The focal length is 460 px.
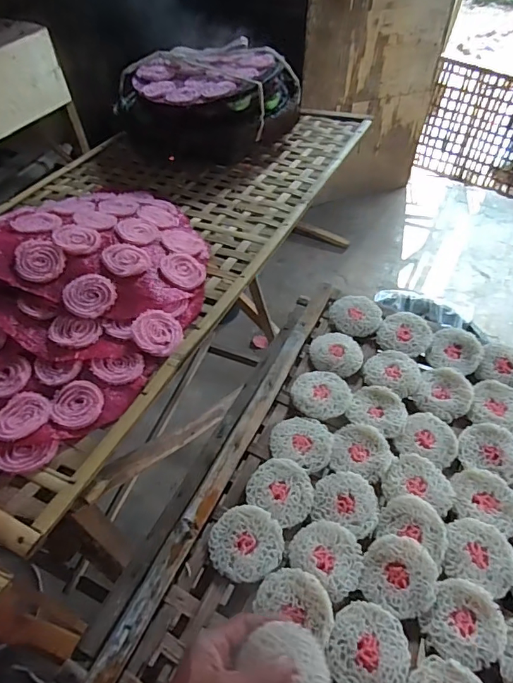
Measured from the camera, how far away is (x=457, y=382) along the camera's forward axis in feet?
2.055

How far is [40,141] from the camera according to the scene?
1.972m

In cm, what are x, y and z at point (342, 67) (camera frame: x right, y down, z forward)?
(35.2, -112.7, 190.3)

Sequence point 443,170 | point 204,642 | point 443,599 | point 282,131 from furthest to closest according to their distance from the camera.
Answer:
1. point 443,170
2. point 282,131
3. point 443,599
4. point 204,642

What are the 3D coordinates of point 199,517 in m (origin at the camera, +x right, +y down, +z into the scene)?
(-0.064, 0.197, 0.517)

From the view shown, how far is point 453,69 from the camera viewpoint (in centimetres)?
220.0

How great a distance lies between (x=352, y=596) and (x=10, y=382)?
510mm

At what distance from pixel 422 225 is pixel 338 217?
41.3cm

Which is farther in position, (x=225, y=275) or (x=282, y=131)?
(x=282, y=131)

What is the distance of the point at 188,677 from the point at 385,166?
7.784 ft

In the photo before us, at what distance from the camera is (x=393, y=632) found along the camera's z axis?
44.2 centimetres

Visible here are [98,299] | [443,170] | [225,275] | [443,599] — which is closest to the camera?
[443,599]

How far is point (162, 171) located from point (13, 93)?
0.926 metres

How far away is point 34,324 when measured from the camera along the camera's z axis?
67.7cm

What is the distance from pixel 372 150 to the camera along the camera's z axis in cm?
222.5

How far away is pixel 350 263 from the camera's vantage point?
6.758ft

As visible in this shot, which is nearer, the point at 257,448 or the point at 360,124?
the point at 257,448

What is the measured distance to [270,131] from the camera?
1.045 meters

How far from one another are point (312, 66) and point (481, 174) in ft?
3.853

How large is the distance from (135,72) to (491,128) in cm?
198.1

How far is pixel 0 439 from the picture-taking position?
0.589m

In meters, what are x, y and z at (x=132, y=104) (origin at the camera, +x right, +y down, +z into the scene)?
(-0.294, -0.565, 1.103)
